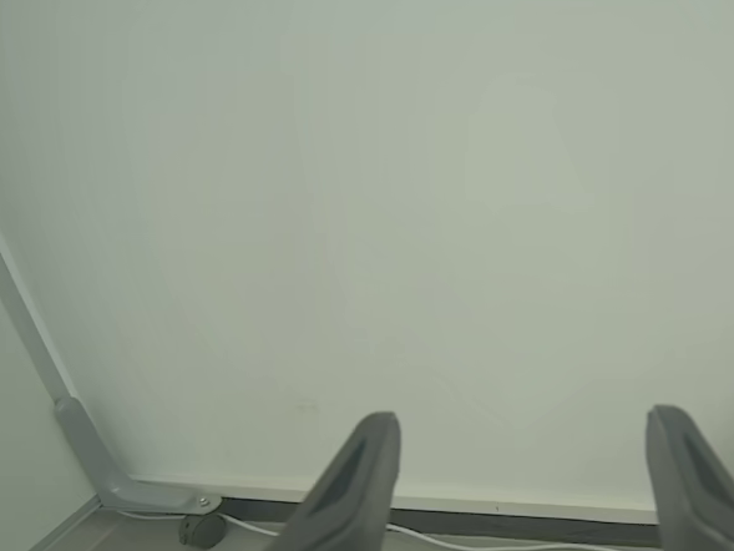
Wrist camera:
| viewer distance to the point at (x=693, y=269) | 23 in. |
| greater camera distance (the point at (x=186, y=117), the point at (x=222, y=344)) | The point at (x=222, y=344). |
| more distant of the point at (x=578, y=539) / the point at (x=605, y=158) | The point at (x=578, y=539). |
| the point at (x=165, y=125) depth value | 30 in. |
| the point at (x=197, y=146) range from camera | 30 in. |
